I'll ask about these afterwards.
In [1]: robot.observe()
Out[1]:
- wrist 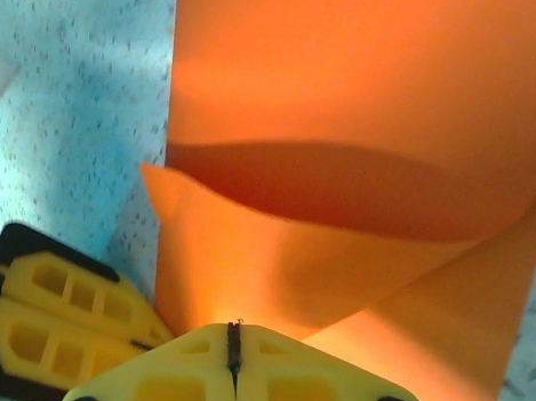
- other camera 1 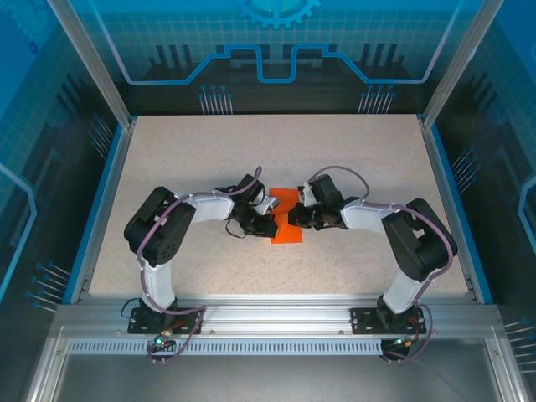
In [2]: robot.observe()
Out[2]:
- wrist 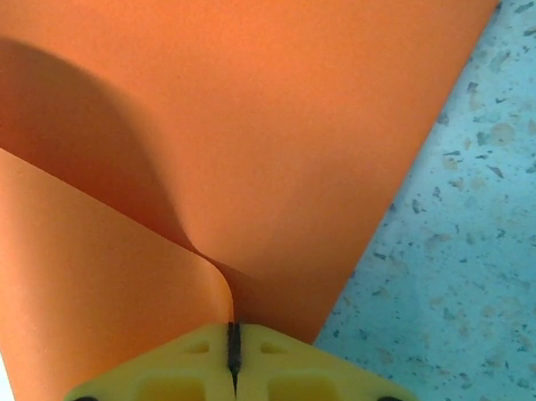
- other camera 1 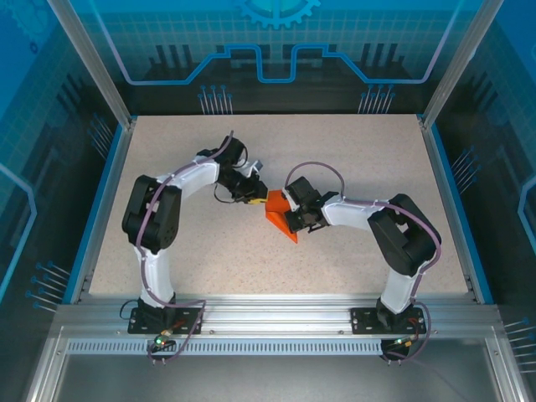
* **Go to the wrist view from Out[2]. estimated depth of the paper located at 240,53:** 9.1 cm
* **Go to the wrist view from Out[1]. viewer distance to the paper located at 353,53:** 10.2 cm
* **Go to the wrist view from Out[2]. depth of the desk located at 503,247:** 9.3 cm
